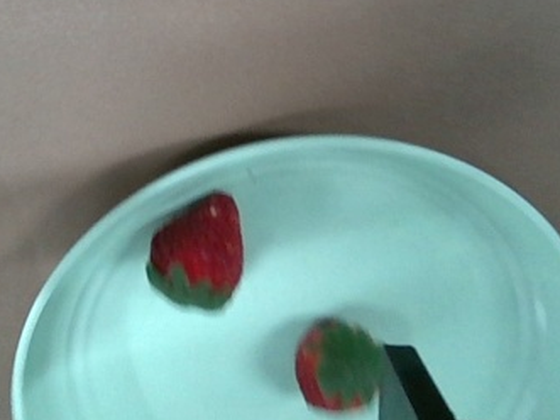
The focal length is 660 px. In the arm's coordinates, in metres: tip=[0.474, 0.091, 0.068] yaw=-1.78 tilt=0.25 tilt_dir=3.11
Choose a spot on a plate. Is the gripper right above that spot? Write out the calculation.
Plate: pixel (163, 415)
Where the gripper would land: (190, 296)
Gap right in the picture ≈ -0.014 m
Gap up in the picture ≈ -0.073 m
Picture right, in the arm's axes = (cos(yaw), sin(yaw)) = (cos(-1.78), sin(-1.78)) = (-0.208, -0.978)
Picture up, in the arm's axes = (-sin(yaw), cos(yaw)) = (0.978, -0.208)
Move = gap right * picture right + gap up * picture up = -0.014 * (-0.208, -0.978) + (-0.073) * (0.978, -0.208) = (-0.068, 0.029) m
Target = tip + move = (0.474, 0.091) + (-0.068, 0.029) = (0.406, 0.120) m
Distance to move = sqrt((-0.068)^2 + 0.029^2) = 0.074 m
Lined up (within 0.02 m)? 0.074 >= 0.02, so no
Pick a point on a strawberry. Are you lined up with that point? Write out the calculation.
Strawberry: pixel (197, 253)
Where the gripper would land: (190, 296)
Gap right in the picture ≈ 0.002 m
Gap up in the picture ≈ 0.014 m
Picture right, in the arm's axes = (cos(yaw), sin(yaw)) = (cos(-1.78), sin(-1.78)) = (-0.208, -0.978)
Picture up, in the arm's axes = (-sin(yaw), cos(yaw)) = (0.978, -0.208)
Move = gap right * picture right + gap up * picture up = 0.002 * (-0.208, -0.978) + 0.014 * (0.978, -0.208) = (0.013, -0.005) m
Target = tip + move = (0.474, 0.091) + (0.013, -0.005) = (0.487, 0.086) m
Distance to move = sqrt(0.013^2 + (-0.005)^2) = 0.014 m
Lined up (within 0.02 m)? 0.014 < 0.02, so yes
